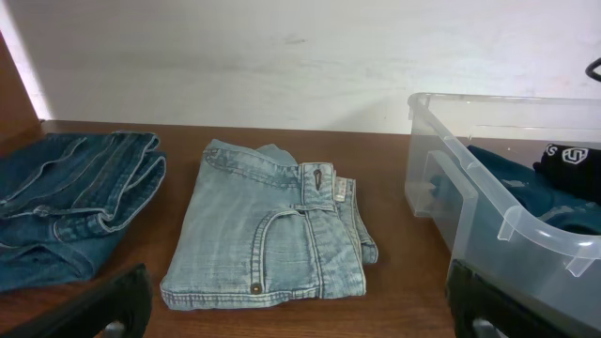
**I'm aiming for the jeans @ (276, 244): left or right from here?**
left

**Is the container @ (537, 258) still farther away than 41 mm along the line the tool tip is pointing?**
yes

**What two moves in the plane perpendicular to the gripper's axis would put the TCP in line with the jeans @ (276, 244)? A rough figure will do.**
left 22 mm, down 115 mm

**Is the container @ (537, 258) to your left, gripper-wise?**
no

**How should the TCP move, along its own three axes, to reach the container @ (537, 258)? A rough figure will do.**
right 161 mm, down 72 mm, forward 87 mm

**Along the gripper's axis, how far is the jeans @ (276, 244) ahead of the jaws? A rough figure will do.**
around 154 mm

